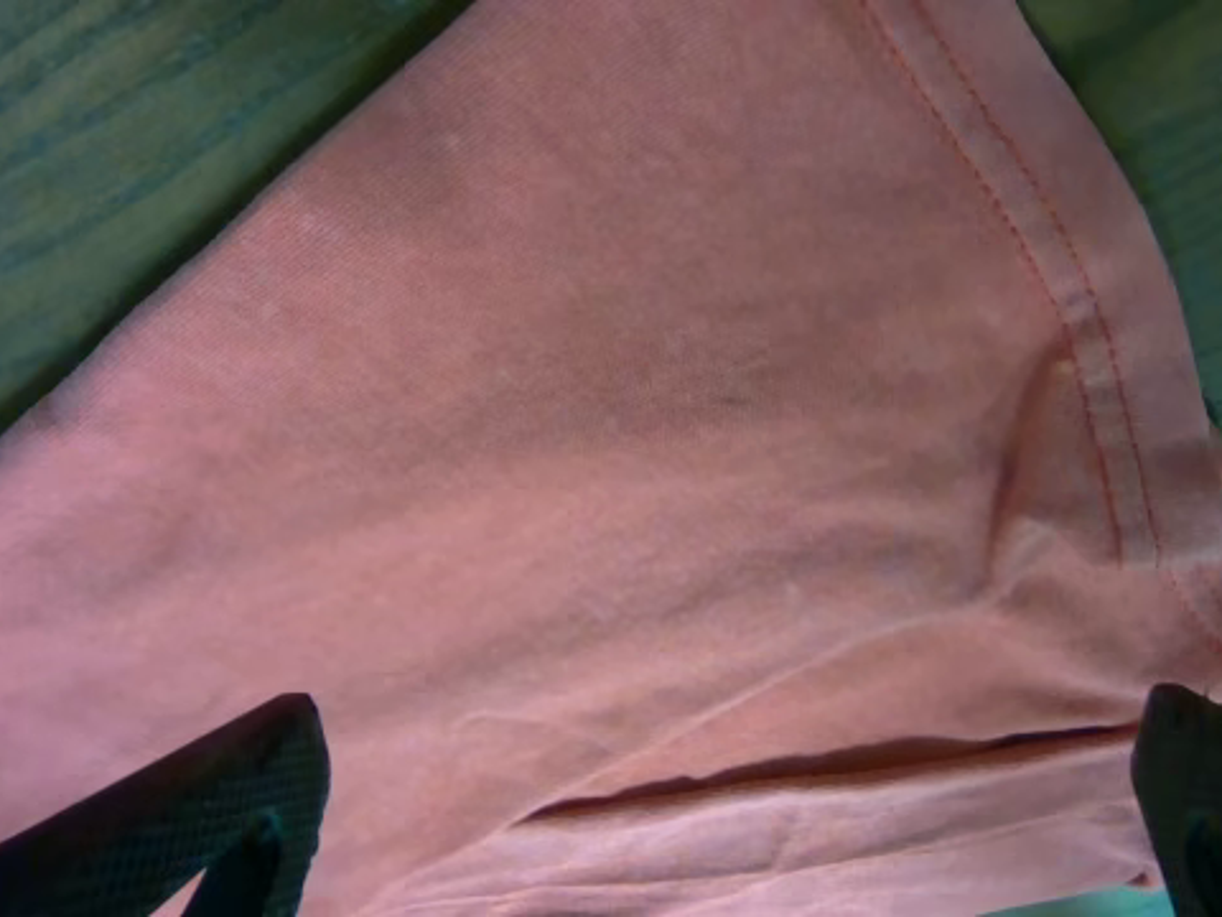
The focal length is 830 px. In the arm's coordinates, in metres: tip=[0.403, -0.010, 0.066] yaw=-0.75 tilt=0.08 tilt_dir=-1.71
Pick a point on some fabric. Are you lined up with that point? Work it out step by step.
Fabric: at (642, 447)
Spot straight below the gripper: (706, 445)
Offset right in the image ≈ -0.012 m
Offset up in the image ≈ 0.000 m
Image right, in the arm's axes = (cos(yaw), sin(yaw)) = (cos(-0.75), sin(-0.75)) = (0.732, -0.682)
Image up, in the arm's axes = (-sin(yaw), cos(yaw)) = (0.682, 0.732)
Move = offset right × image right + offset up × image up = -0.012 × (0.732, -0.682) + 0.000 × (0.682, 0.732) = (-0.009, 0.008) m
Target = tip + move = (0.403, -0.010) + (-0.009, 0.008) = (0.394, -0.002) m
Distance to move = √((-0.009)² + 0.008²) = 0.012 m
Lined up (within 0.02 m)? 0.012 < 0.02, so yes
